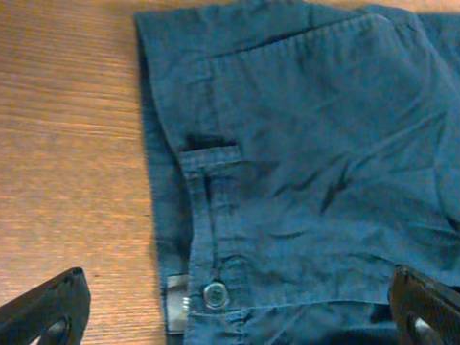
the navy cloth located at (346, 124) depth value (metres): 0.25
